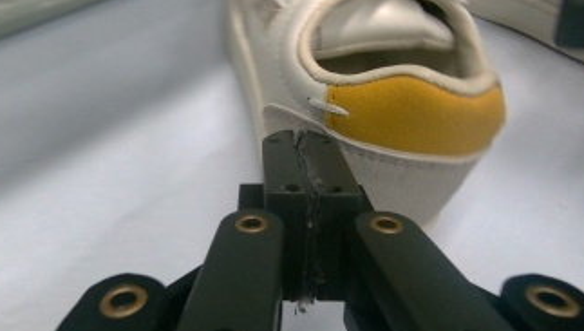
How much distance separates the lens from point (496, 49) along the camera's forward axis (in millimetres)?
232

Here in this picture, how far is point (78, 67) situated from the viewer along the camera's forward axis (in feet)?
0.502

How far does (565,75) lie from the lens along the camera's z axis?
23.6cm

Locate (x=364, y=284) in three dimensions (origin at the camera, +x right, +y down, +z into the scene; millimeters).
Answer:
(14, 23, 75)

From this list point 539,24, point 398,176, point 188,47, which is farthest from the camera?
point 539,24

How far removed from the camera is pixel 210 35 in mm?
182

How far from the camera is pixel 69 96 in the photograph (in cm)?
14.5

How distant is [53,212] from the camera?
122mm

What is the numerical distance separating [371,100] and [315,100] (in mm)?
15

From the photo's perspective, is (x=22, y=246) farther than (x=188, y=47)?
No

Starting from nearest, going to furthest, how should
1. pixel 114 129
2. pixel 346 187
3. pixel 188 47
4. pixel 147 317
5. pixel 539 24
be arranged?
1. pixel 147 317
2. pixel 346 187
3. pixel 114 129
4. pixel 188 47
5. pixel 539 24

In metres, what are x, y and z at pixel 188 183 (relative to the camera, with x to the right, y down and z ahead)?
(-0.037, 0.007, 0.140)

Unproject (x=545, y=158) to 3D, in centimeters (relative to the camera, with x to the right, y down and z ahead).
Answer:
(12.1, -0.3, 19.5)

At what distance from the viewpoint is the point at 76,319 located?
0.175ft

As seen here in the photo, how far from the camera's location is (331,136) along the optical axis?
10.8 centimetres

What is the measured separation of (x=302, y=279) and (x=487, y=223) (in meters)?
0.110

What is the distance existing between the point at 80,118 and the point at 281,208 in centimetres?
10.0

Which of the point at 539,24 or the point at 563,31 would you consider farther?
the point at 539,24

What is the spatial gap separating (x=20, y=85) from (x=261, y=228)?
125mm

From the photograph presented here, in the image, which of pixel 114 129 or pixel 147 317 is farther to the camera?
pixel 114 129

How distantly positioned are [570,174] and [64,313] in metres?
0.219

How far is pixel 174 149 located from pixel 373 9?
3.30 inches

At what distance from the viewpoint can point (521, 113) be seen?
20.8cm
